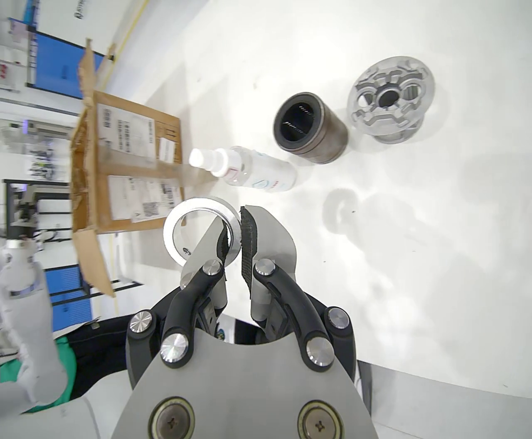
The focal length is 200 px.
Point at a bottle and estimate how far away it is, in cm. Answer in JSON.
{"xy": [249, 170], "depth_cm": 18.9}
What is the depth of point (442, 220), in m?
0.161
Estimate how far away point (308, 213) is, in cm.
24.5
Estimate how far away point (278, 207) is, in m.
0.274
